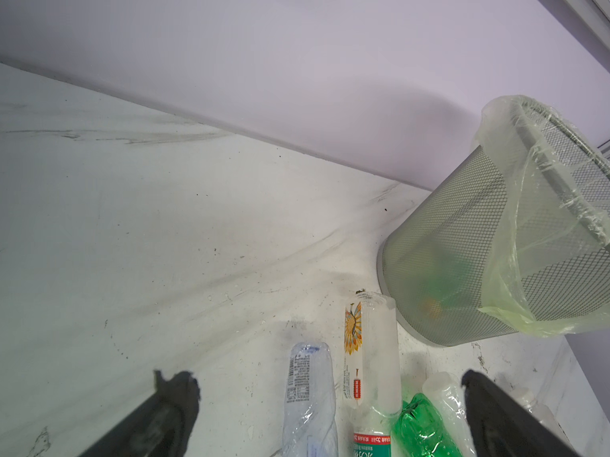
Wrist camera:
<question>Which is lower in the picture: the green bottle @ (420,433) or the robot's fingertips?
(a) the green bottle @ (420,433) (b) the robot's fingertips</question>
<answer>a</answer>
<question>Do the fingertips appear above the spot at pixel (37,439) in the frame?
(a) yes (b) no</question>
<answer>a</answer>
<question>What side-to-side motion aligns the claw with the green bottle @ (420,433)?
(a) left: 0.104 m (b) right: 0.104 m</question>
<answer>b</answer>
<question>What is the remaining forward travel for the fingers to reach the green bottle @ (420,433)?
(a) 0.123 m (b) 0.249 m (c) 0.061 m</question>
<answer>a</answer>
